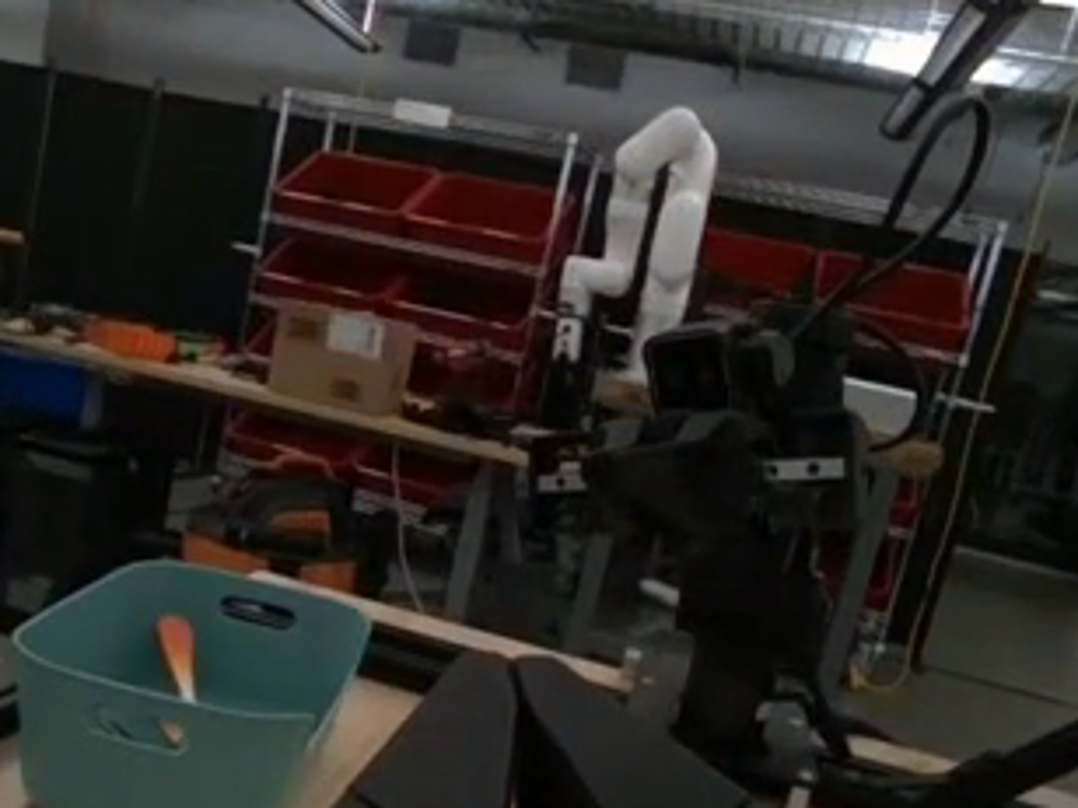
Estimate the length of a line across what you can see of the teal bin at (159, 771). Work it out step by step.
Physical span ≈ 13.4 cm
Edges: (17, 664), (319, 742)
Apparent span = sqrt((319 - 17)^2 + (742 - 664)^2) = 312 px
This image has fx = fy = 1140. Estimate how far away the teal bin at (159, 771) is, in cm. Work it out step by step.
Distance = focal length * physical span / apparent span = 1140 * 13.4 / 312 = 49.0 cm
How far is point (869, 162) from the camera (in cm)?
429.7
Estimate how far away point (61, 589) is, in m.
2.91
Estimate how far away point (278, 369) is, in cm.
286.7
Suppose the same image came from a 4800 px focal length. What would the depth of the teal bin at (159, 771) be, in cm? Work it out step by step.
Distance = focal length * physical span / apparent span = 4800 * 13.4 / 312 = 206.2 cm
